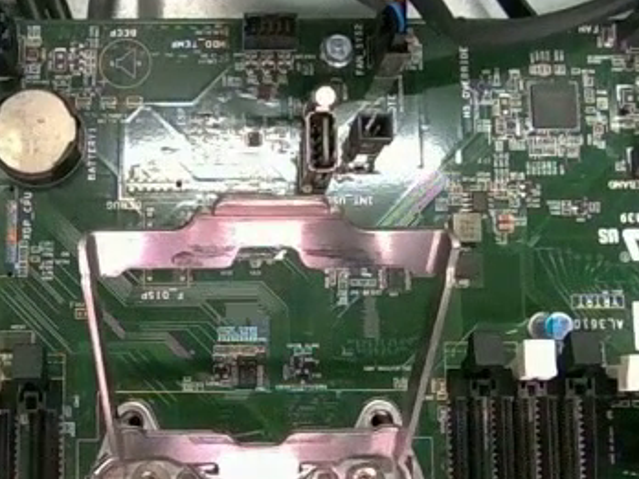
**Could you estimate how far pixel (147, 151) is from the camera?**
It's about 6.7 inches away.

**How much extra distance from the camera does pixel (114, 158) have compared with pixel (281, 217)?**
Estimated 2.2 inches.

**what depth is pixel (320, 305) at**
The depth is 6.6 inches.

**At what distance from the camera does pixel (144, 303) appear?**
The depth is 6.4 inches.

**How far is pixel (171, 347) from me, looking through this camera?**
About 6.4 inches from the camera.

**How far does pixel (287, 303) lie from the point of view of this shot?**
6.6 inches, roughly.

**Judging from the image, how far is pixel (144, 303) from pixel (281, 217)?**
Approximately 2.5 inches.

